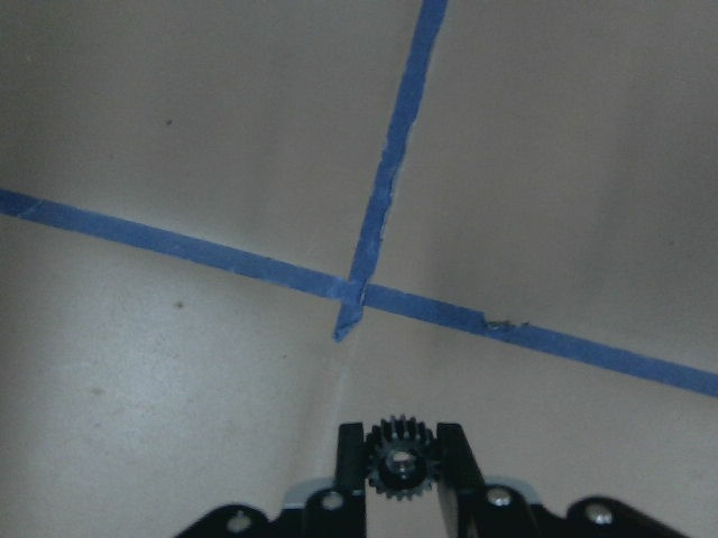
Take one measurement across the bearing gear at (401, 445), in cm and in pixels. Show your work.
Physical span ≈ 2.3 cm
Edge pixels: (400, 416), (403, 497)
Span in the image = √((403 - 400)² + (497 - 416)²) = 81 px
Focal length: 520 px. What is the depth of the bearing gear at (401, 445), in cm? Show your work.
Distance from the camera = focal length · physical span / span in the image = 520 · 2.3 / 81 = 14.8 cm
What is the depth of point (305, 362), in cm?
21.9
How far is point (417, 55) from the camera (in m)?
0.210
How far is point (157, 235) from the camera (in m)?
0.213
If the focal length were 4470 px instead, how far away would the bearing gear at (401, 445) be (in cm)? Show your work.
Distance from the camera = focal length · physical span / span in the image = 4470 · 2.3 / 81 = 126.9 cm
